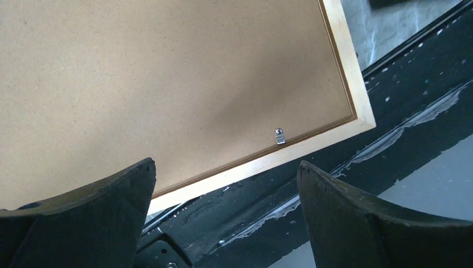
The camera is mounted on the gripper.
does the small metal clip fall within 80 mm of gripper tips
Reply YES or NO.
NO

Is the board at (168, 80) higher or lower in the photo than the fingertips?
higher

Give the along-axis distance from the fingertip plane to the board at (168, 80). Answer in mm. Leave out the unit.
112

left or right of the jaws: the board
left

